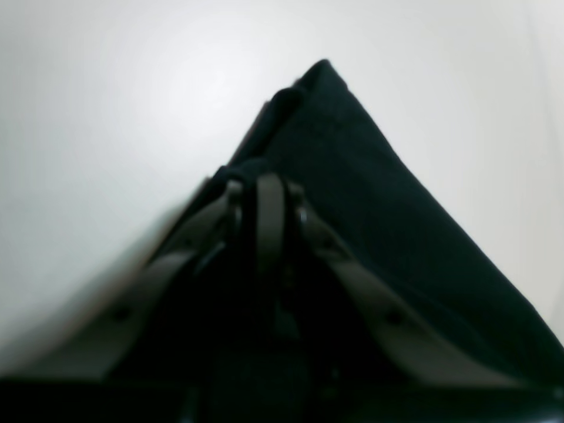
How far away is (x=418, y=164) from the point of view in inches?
7.74

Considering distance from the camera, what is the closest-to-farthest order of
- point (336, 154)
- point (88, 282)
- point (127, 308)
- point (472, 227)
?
point (127, 308)
point (88, 282)
point (336, 154)
point (472, 227)

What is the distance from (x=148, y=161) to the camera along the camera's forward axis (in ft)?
0.392

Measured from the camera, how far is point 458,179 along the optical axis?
217mm

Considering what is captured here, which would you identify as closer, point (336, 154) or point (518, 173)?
point (336, 154)

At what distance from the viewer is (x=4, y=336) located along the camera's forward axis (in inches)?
3.74

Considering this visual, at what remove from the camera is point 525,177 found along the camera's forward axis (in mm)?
259

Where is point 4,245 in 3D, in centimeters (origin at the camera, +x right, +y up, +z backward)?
(-9.0, -1.1, -9.6)

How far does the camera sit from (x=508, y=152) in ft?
0.812

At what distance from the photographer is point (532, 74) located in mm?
271

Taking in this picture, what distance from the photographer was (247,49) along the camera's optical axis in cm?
14.3

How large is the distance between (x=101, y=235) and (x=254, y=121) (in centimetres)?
7.8

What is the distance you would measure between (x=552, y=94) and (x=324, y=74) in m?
0.247

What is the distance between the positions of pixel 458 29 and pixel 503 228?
142 mm

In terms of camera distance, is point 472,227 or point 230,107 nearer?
point 230,107

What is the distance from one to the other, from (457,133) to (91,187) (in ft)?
0.707

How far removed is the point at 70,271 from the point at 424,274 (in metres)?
0.173

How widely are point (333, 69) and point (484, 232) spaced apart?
0.157 metres

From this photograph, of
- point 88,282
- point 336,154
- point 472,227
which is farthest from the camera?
point 472,227

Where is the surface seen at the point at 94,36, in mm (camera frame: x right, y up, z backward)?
(-69, 64, -112)

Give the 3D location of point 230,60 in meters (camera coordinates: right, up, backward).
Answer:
(-0.023, 0.066, -0.138)

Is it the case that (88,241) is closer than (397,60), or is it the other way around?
(88,241)

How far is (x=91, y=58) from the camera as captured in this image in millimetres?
111
